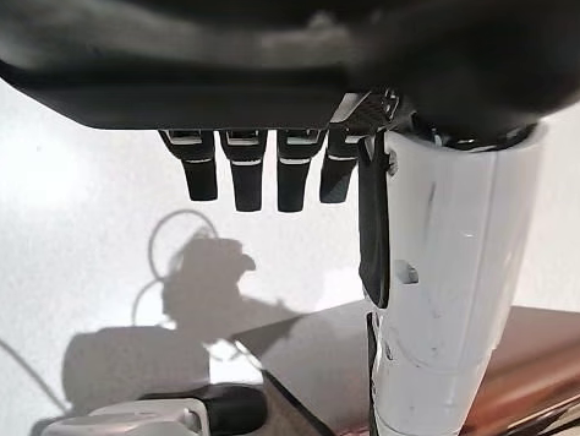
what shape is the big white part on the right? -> it's a long, rounded tube that gets narrower toward the bottom.
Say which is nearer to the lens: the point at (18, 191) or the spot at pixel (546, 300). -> The point at (18, 191).
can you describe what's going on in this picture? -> a robot hand with dark fingers hangs down from the top, next to a thick, smooth arm-like part on the right. behind it is a bright, pale surface with shadows cast across it. there's also a brownish surface at the lower right and part of another object at the bottom left.
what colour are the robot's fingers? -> mostly black
